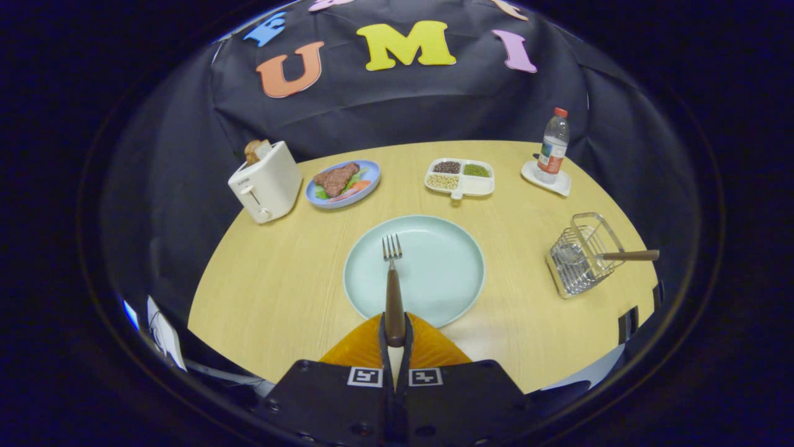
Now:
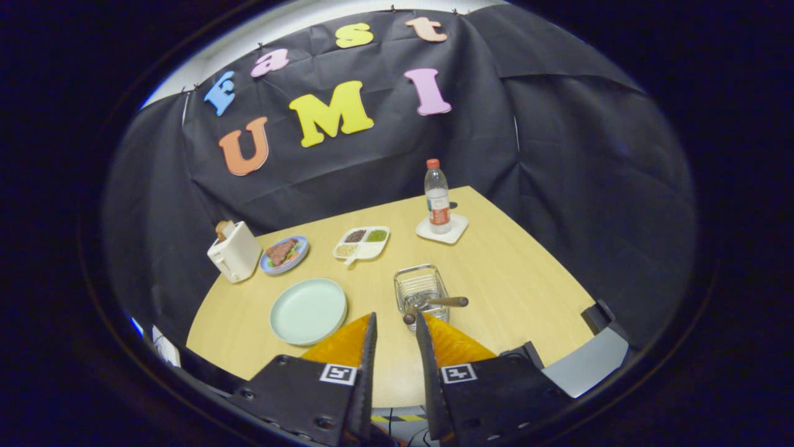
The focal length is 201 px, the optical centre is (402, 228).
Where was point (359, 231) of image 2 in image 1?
[450, 162]
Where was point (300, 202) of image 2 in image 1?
[354, 129]
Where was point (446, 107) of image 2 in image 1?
[533, 68]
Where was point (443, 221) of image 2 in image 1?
[555, 170]
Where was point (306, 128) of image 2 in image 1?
[374, 52]
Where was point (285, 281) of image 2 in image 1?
[349, 219]
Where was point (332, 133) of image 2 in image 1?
[407, 61]
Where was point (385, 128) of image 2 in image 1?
[468, 68]
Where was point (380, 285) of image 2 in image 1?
[506, 230]
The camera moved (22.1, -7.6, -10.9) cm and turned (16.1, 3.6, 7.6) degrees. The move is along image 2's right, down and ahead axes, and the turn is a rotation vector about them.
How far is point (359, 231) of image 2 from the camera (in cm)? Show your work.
Same point in image 1: (450, 162)
Lens distortion: too large to triangulate
Depth by eye ≈ 65.8 cm
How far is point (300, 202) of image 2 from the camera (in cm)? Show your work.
Same point in image 1: (354, 129)
Lens distortion: too large to triangulate
Depth by eye ≈ 91.5 cm
